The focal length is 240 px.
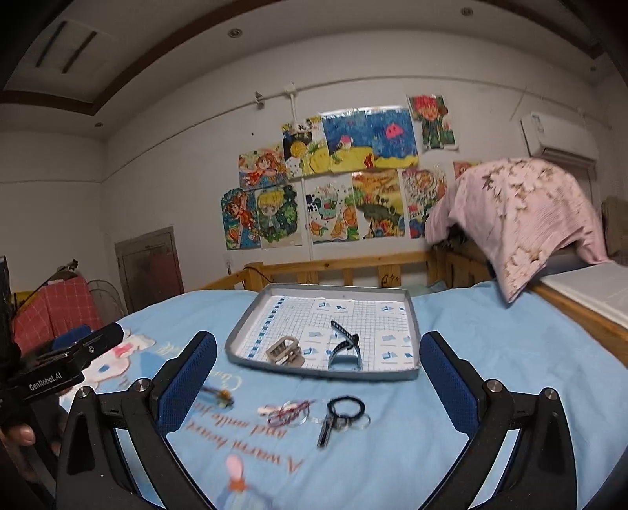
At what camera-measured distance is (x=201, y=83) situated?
131.1 cm

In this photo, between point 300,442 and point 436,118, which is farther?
point 436,118

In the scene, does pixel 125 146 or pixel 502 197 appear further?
pixel 125 146

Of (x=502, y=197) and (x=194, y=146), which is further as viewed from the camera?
(x=194, y=146)

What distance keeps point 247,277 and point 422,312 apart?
3.462 feet

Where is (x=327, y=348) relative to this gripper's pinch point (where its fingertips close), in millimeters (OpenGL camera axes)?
(22, -122, -311)

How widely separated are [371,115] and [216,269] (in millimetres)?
1374

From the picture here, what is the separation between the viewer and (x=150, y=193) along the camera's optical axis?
1.56m

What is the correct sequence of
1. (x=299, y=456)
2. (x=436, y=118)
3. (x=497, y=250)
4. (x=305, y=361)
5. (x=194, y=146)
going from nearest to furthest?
(x=299, y=456), (x=305, y=361), (x=497, y=250), (x=436, y=118), (x=194, y=146)

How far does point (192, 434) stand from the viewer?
228 millimetres

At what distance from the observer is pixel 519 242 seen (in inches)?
16.19

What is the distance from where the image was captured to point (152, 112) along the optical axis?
1441 millimetres

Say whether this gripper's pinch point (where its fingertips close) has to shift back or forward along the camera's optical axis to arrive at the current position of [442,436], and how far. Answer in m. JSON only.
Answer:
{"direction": "forward", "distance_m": 0.057}

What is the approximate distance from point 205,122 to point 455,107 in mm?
1638

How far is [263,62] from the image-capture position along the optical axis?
47.21 inches

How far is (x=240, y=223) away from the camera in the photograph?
4.700 feet

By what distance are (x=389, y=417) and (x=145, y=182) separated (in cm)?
218.7

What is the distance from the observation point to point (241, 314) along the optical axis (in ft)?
1.77

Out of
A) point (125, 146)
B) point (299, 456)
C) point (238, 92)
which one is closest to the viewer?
point (299, 456)

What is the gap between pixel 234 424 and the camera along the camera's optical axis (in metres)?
0.27

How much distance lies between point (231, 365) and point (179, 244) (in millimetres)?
1471

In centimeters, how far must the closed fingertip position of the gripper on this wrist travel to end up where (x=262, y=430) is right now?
23.2

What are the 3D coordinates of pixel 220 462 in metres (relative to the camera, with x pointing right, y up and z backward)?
(-0.110, -0.228, -0.191)

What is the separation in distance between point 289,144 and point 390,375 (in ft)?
4.31

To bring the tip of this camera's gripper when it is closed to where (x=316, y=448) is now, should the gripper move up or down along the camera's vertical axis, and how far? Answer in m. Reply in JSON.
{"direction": "down", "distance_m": 0.180}

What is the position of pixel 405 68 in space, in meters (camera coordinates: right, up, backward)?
(0.550, 1.209, -1.040)

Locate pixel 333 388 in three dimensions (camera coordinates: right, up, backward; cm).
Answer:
(2.9, -19.7, -34.9)
